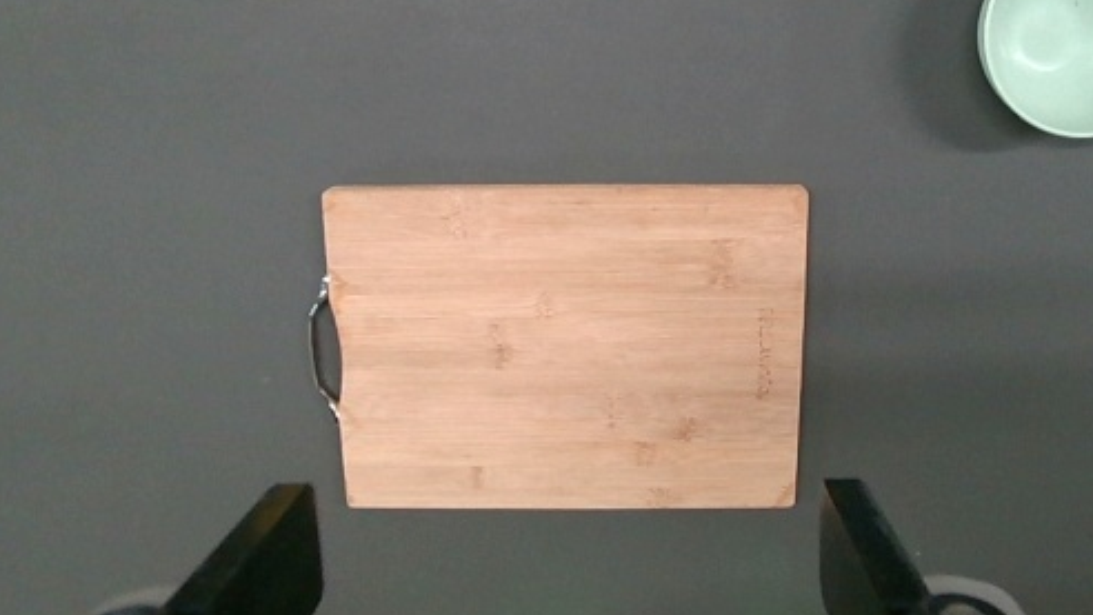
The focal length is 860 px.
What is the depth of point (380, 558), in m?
0.650
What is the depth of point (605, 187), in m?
0.585
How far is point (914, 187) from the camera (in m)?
0.595
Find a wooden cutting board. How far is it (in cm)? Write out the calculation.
Pixel: (558, 347)
Opposite edges: (341, 347), (800, 347)
Apparent span = 800 - 341 = 459 px
Real span ≈ 32.4 cm
Depth = focal length * real span / apparent span = 860 * 32.4 / 459 = 60.7 cm
